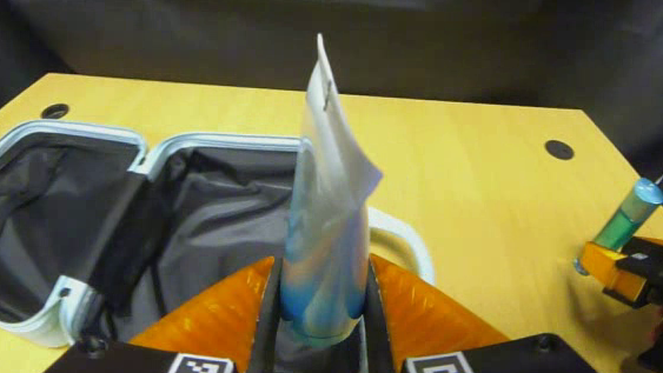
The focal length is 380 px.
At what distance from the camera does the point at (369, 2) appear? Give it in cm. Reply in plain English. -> Measured from the camera, the point at (369, 2) is 47.4 centimetres away.
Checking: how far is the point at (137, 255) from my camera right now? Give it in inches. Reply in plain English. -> The point at (137, 255) appears at a camera distance of 11.9 inches.
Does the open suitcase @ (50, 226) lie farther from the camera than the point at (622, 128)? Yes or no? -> no
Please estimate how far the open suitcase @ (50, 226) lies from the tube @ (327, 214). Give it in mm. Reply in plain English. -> In the real scene, the open suitcase @ (50, 226) and the tube @ (327, 214) are separated by 336 millimetres, point to point.
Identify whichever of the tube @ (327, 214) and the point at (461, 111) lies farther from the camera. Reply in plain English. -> Measured from the camera, the farther of the tube @ (327, 214) and the point at (461, 111) is the point at (461, 111).
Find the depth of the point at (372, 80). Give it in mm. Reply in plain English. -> In camera coordinates, the point at (372, 80) has a depth of 581 millimetres.
